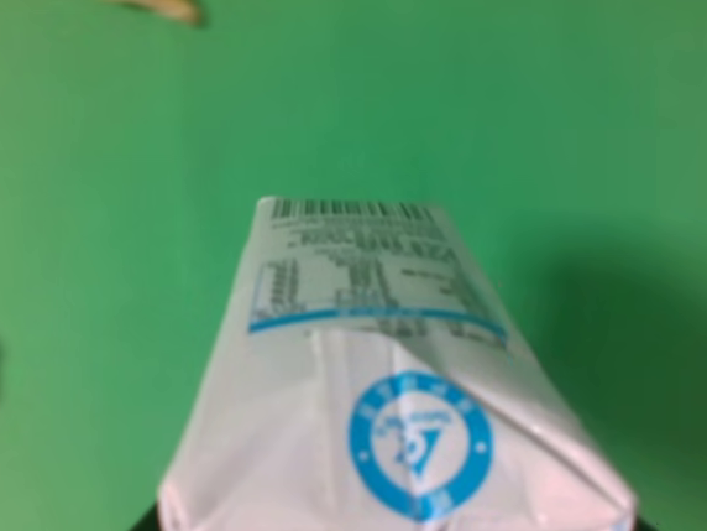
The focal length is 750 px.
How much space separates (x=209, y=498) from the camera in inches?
2.72

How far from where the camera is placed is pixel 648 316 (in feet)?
0.92

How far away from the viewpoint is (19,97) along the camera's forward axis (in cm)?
29.5

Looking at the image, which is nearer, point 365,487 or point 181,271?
point 365,487

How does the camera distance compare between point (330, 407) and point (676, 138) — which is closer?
point (330, 407)

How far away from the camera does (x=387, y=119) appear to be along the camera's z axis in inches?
11.00

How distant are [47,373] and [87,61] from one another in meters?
0.13

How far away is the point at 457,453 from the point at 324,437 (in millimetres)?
13

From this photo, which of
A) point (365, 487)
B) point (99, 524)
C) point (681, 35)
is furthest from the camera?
point (681, 35)

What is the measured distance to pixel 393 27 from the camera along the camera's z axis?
273mm

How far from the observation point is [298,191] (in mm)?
288

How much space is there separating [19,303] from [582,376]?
8.93 inches

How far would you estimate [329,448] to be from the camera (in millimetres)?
70

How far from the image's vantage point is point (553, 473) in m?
0.07

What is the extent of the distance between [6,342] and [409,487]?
11.31 inches

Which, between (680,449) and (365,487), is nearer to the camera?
(365,487)

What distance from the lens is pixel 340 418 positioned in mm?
71

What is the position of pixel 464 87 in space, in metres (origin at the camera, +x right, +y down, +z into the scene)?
(0.040, -0.064, 0.274)

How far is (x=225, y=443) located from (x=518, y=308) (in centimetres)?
22.6

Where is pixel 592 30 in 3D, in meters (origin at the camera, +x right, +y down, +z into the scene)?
(0.083, -0.082, 0.266)

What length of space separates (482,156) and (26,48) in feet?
0.59

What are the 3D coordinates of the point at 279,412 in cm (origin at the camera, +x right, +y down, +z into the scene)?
(-0.7, 1.4, 7.2)

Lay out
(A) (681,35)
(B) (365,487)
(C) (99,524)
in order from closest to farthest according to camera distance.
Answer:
1. (B) (365,487)
2. (C) (99,524)
3. (A) (681,35)
